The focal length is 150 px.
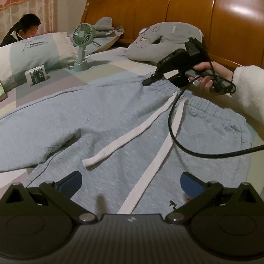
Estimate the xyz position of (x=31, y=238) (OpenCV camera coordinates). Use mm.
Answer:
(-38, 40, 37)

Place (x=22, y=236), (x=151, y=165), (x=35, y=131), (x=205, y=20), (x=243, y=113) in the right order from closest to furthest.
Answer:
(x=22, y=236) → (x=151, y=165) → (x=35, y=131) → (x=243, y=113) → (x=205, y=20)

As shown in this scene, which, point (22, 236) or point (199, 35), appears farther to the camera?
point (199, 35)

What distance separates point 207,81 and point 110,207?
1.050ft

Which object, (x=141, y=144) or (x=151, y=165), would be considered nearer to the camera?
(x=151, y=165)

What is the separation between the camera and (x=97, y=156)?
21.3 centimetres

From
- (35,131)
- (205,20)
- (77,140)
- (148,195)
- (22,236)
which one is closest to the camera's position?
(22,236)

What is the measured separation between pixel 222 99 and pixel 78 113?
0.374 meters

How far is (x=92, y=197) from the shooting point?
0.171m

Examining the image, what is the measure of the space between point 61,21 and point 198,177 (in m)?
2.693

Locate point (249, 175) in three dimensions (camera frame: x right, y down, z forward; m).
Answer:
(0.190, 0.068, 0.183)

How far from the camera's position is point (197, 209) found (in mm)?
61

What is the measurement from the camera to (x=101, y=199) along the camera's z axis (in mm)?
170

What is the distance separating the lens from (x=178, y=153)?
223 millimetres

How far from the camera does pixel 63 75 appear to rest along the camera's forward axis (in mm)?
532

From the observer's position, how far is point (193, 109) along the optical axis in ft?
0.969

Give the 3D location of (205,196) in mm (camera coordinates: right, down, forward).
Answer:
(41, 35, 72)

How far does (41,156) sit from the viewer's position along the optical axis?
0.205 metres

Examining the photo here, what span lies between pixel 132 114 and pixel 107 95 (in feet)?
0.376

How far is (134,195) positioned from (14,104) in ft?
1.582

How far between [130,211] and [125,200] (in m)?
0.016

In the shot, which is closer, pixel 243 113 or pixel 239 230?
pixel 239 230

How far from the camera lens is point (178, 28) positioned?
0.533 metres
